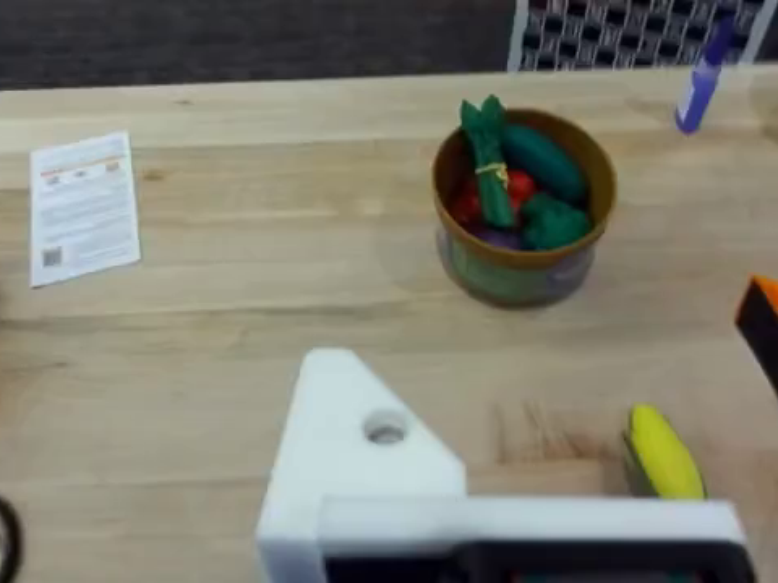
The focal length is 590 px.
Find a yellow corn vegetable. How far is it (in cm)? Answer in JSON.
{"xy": [663, 454], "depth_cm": 43.0}
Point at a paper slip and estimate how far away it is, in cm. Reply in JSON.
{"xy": [85, 203], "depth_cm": 61.2}
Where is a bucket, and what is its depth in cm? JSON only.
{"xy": [521, 203], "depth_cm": 51.6}
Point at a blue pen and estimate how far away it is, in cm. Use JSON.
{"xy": [707, 73], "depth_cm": 60.8}
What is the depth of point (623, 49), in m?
1.375
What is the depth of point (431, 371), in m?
0.496
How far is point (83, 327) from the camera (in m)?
0.529
